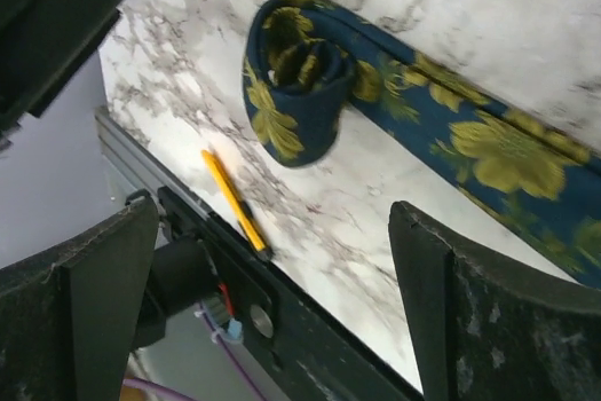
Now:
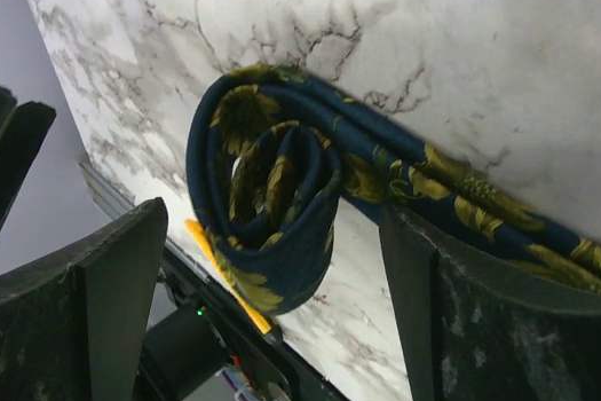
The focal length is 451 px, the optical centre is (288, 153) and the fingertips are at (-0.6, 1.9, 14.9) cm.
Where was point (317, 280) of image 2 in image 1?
[325, 148]
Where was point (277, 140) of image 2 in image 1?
[310, 48]
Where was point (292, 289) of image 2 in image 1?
[310, 142]
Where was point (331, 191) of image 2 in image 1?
[346, 81]
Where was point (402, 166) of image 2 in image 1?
[398, 65]
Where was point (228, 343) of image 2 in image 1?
[219, 271]
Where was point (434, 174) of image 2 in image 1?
[420, 72]
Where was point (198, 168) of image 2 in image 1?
[253, 51]
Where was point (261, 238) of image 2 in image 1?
[296, 92]
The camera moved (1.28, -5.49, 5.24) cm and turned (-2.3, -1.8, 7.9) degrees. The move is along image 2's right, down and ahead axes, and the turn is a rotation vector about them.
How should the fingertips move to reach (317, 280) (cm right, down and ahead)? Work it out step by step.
Same point in image 1: (325, 148)
Lens distortion: small
Without the rotation = (325, 148) rotated by (2.3, 1.8, -7.9) degrees = (337, 124)
Disparity in y = 124 - 280 = -156 px
Pixels from centre = 124 - 153 = -29 px
Depth = (focal length * move down - pixels from centre * move ahead) / disparity = (451 * (-5.49) - (-29) * 5.24) / (-156) = (-2475.99 - (-151.96)) / (-156) = -2324.03 / (-156) = 14.9 cm
Right of the camera = (x - centre x) * depth / focal length = (317 - 288) * 14.9 / 451 = 1.0 cm
Down from the camera = (y - centre y) * depth / focal length = (280 - 153) * 14.9 / 451 = 4.2 cm
From the fingertips = (right, down, depth) - fingertips = (1.0, 4.2, 14.9) - (-0.6, 1.9, 14.9) = (1.6, 2.3, 0.0) cm
Would the fingertips close on that exact spot? maybe
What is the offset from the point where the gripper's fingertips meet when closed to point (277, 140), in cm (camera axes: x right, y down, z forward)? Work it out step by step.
Same point in image 1: (310, 48)
Lens distortion: small
Without the rotation = (310, 48) rotated by (2.3, 1.8, -7.9) degrees = (308, 26)
Disparity in y = 26 - 140 = -114 px
Pixels from centre = 26 - 153 = -127 px
Depth = (focal length * move down - pixels from centre * move ahead) / disparity = (451 * (-5.49) - (-127) * 5.24) / (-114) = (-2475.99 - (-665.48)) / (-114) = -1810.51 / (-114) = 15.9 cm
Right of the camera = (x - centre x) * depth / focal length = (277 - 288) * 15.9 / 451 = -0.4 cm
Down from the camera = (y - centre y) * depth / focal length = (140 - 153) * 15.9 / 451 = -0.5 cm
From the fingertips = (right, down, depth) - fingertips = (-0.4, -0.5, 15.9) - (-0.6, 1.9, 14.9) = (0.2, -2.4, 1.0) cm
Would the fingertips close on that exact spot? no
